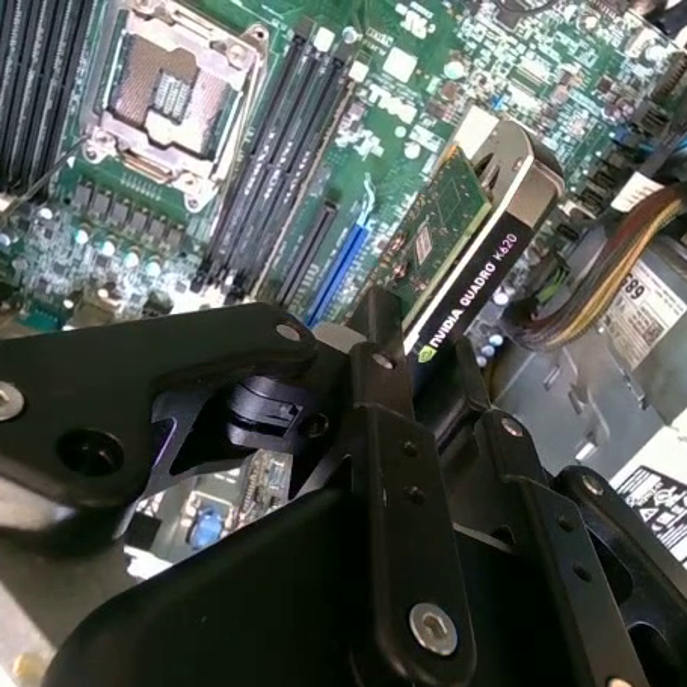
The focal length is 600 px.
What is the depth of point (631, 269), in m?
0.278
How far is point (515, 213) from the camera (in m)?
0.125
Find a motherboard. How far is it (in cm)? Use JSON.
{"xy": [166, 157], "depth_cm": 31.3}
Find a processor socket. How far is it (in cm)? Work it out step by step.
Location: (180, 79)
Opposite edges: (100, 84), (244, 123)
Size in the image = sqrt((244 - 100)^2 + (123 - 84)^2) = 149 px
True size: about 7.2 cm
Distance = focal length * true size / size in the image = 600 * 7.2 / 149 = 29.0 cm
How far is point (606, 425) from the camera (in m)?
0.274
